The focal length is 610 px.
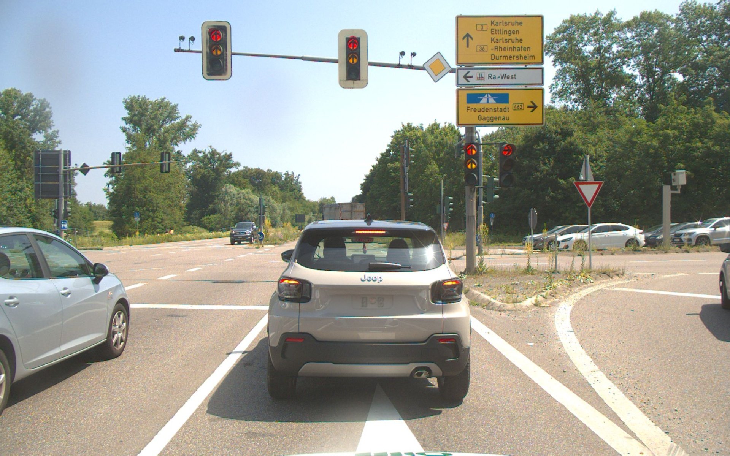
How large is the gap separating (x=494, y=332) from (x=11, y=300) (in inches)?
242

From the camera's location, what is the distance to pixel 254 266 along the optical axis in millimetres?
21833

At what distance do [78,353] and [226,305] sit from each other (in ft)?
18.3

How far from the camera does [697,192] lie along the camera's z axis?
4909 cm

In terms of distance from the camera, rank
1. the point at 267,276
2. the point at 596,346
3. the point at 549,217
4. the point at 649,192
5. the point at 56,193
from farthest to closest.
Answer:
the point at 549,217 → the point at 649,192 → the point at 56,193 → the point at 267,276 → the point at 596,346

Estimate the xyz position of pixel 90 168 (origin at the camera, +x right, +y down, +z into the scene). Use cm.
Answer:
(-1862, -355, 4074)

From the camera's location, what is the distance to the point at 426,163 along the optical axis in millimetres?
71431

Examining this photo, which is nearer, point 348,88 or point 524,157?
point 348,88

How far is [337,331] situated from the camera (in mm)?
4863

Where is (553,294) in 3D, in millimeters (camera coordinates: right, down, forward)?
(3771, 1392, 12719)

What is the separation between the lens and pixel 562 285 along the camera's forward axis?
13941 mm

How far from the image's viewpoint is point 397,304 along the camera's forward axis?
4.94 metres

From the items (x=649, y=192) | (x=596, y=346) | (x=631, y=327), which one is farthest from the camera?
(x=649, y=192)

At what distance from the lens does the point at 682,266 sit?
20.7 meters

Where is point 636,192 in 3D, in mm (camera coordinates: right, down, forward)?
(21573, -2426, 49898)

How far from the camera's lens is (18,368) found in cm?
481

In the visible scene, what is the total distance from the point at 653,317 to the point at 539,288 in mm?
2925

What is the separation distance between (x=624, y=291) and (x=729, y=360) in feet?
22.8

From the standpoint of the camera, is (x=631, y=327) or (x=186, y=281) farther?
(x=186, y=281)

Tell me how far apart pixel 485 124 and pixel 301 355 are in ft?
42.4

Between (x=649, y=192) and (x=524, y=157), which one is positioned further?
(x=524, y=157)

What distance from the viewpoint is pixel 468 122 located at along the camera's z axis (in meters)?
16.7

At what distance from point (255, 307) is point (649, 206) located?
4996 centimetres
